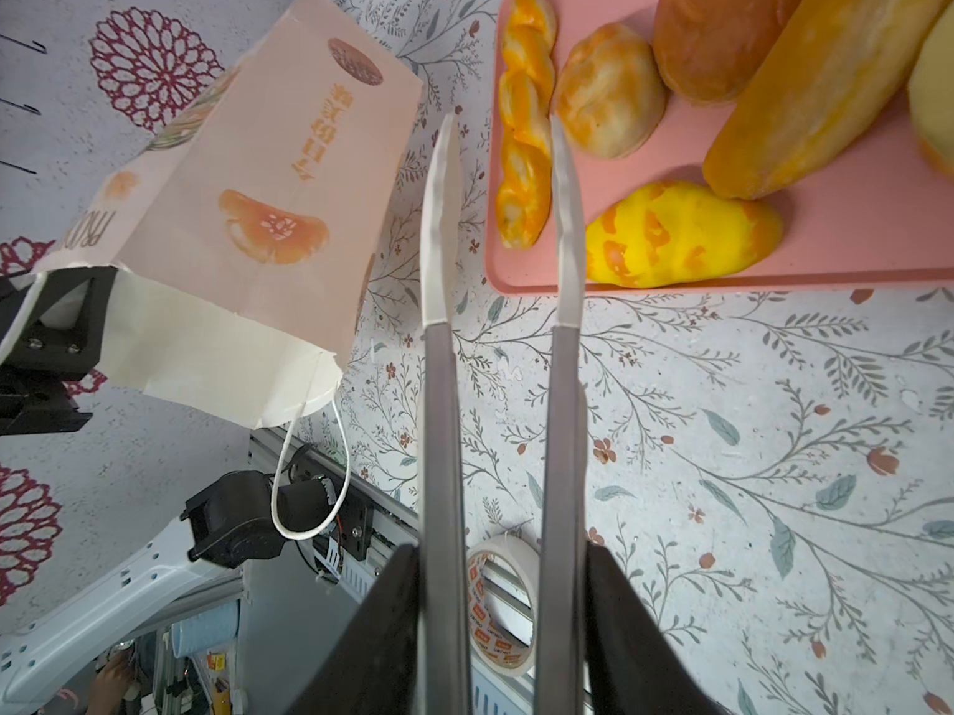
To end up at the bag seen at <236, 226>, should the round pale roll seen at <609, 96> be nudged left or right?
left
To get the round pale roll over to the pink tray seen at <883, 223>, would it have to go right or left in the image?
right
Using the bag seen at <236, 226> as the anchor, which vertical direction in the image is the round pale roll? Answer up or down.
up
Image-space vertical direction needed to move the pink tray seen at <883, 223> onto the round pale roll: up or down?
up
